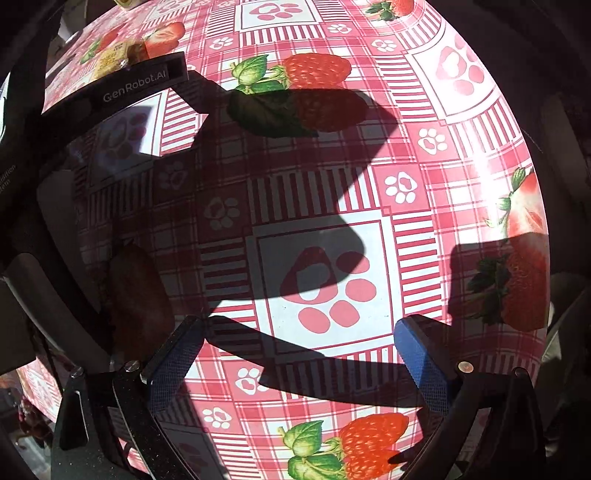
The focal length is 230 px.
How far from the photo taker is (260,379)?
0.421 ft

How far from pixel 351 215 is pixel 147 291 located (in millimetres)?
136

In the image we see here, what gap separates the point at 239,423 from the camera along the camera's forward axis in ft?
0.422

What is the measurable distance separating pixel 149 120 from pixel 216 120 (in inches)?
2.52

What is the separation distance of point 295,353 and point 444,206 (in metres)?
0.136

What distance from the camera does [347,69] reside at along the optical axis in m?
0.128

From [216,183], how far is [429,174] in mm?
139

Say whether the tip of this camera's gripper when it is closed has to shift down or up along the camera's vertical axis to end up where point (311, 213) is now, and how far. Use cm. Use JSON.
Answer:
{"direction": "up", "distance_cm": 5.9}

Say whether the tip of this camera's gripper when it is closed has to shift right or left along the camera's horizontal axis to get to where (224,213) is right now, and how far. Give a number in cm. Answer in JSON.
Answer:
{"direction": "left", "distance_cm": 4.6}

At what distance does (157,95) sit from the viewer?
0.417 ft

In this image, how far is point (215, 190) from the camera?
128 millimetres

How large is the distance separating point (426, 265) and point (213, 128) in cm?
16.6

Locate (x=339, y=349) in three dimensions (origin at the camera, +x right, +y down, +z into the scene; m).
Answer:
(0.024, 0.060, 0.128)

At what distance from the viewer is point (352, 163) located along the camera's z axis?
0.128 metres

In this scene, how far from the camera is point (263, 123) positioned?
129 millimetres

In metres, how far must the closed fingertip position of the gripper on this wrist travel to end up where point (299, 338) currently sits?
0.015

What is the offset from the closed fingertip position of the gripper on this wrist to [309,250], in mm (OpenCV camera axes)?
(5, -37, -1)

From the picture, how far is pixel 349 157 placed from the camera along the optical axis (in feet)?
0.420

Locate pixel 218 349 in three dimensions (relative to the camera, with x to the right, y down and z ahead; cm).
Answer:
(-5.2, 6.2, 12.8)

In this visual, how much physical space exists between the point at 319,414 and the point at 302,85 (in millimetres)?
233

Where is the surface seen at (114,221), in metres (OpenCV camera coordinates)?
(-0.140, -0.023, 0.127)

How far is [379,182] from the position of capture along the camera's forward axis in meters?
0.128
